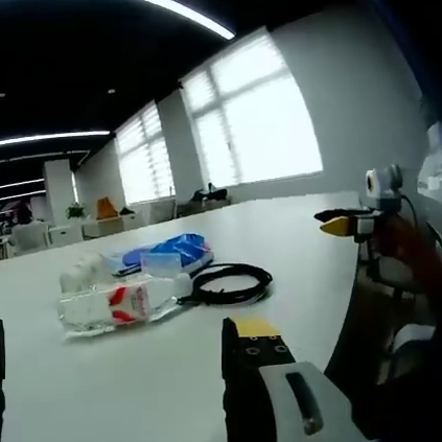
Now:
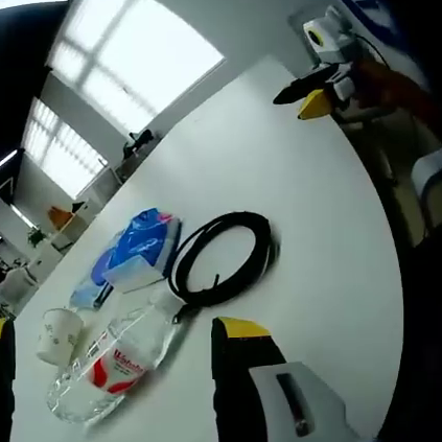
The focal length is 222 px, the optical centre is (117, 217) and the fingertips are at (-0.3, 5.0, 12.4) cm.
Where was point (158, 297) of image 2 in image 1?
[182, 276]
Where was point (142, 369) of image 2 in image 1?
[144, 314]
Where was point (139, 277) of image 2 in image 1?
[166, 270]
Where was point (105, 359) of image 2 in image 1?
[128, 289]
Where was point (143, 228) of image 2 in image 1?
[189, 242]
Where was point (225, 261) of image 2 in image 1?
[231, 287]
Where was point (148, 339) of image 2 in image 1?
[159, 298]
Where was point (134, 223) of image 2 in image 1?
[184, 236]
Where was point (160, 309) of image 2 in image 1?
[176, 285]
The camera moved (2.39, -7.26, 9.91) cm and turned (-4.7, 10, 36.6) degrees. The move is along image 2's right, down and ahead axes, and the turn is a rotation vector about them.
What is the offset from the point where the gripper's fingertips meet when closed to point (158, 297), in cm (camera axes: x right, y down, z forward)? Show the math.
In image 1: (182, 276)
Lens distortion: small
With the camera's turn undone = (182, 276) rotated by (4.7, -10, -36.6) degrees = (159, 220)
Shift in y = 220 - 297 = -77 px
Pixels from centre = 220 - 217 = 3 px
Depth = (focal length * move down - pixels from centre * move ahead) / shift = (222 * (-7.26) - 3 * 9.91) / (-77) = (-1611.72 - 29.73) / (-77) = -1641.45 / (-77) = 21.3 cm
Right of the camera: about 4.1 cm
Down from the camera: about 8.1 cm
Offset = (right, down, depth) - fingertips = (4.1, 8.1, 21.3) - (-0.3, 5.0, 12.4) = (4.4, 3.1, 8.9) cm
Between the fingers? no
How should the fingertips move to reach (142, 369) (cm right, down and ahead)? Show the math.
In image 1: (144, 314)
Lens distortion: too large to triangulate
Depth: about 17.1 cm
Right of the camera: about 2.3 cm
Down from the camera: about 14.2 cm
Offset = (right, down, depth) - fingertips = (2.3, 14.2, 17.1) - (-0.3, 5.0, 12.4) = (2.6, 9.2, 4.7) cm
Between the fingers? no
